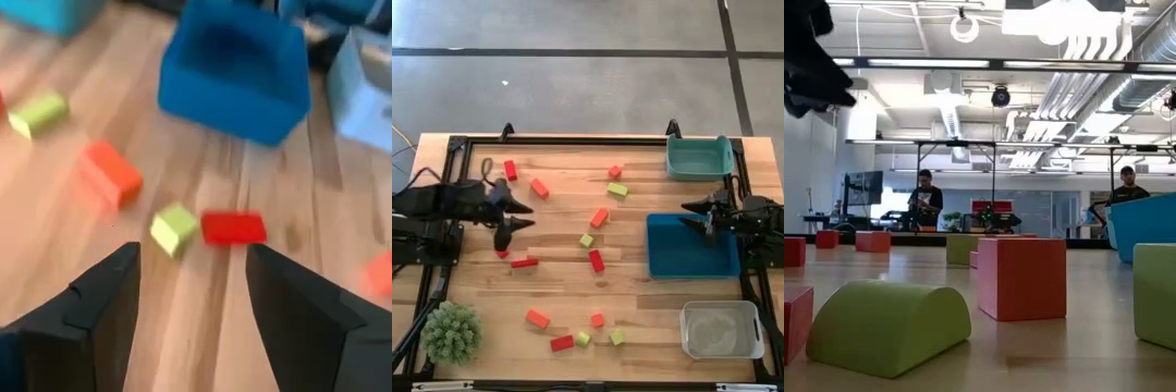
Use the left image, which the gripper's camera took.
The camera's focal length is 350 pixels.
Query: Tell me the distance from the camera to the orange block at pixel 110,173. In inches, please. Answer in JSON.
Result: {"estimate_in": 12.7}
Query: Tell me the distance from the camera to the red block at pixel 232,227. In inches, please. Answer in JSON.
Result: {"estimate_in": 13.3}
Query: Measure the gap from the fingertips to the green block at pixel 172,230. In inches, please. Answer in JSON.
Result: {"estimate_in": 7.5}
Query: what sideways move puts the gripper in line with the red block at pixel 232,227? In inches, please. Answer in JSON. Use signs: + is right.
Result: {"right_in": 2.0}
